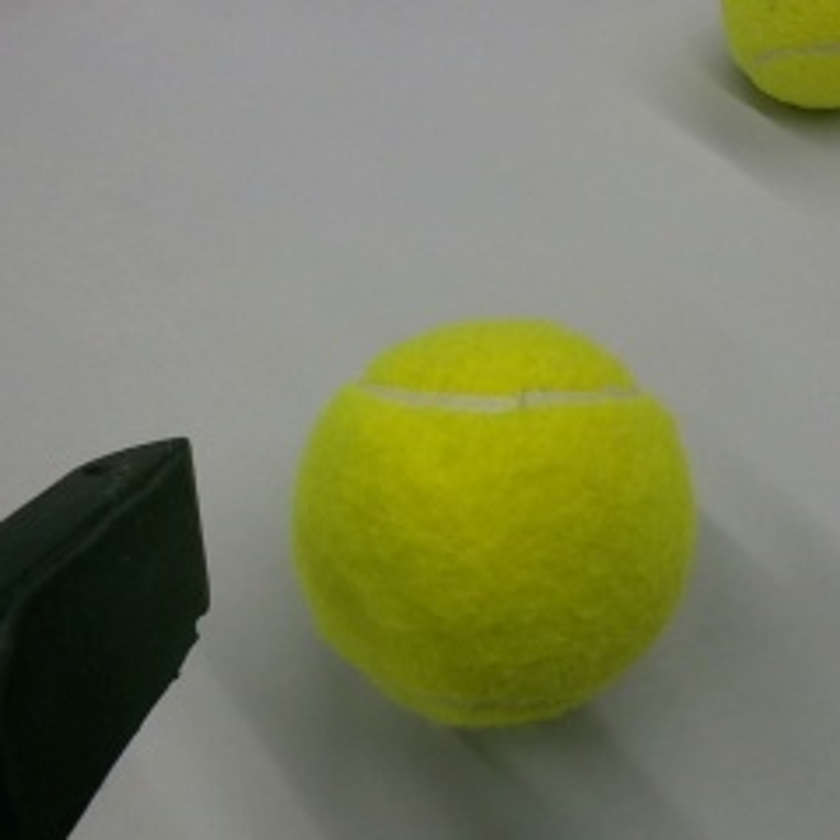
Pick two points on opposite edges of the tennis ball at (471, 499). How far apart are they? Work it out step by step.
Real span ≈ 5.7 cm
Endpoints: (354, 382), (631, 659)
Apparent span = sqrt((631 - 354)^2 + (659 - 382)^2) = 392 px
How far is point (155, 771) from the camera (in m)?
0.136
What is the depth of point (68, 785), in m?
0.063
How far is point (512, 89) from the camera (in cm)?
24.5
